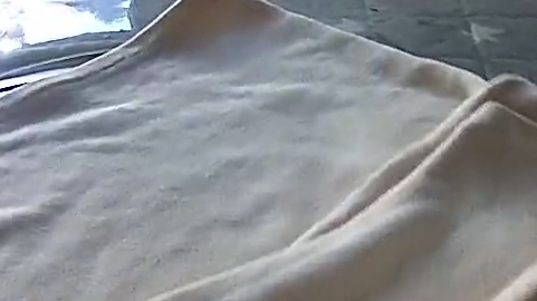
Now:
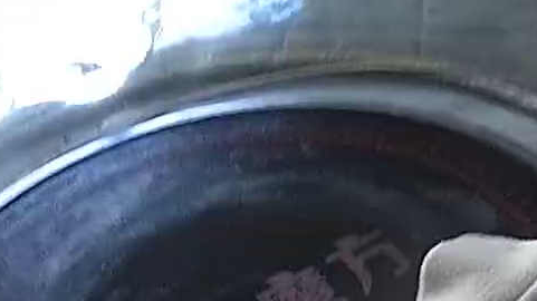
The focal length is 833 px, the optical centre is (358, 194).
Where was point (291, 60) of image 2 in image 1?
[73, 51]
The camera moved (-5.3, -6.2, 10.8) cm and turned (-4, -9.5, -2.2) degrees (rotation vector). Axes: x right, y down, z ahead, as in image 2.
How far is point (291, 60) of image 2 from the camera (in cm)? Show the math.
Same point in image 1: (73, 51)
Lens distortion: too large to triangulate
Estimated depth ≈ 34.8 cm
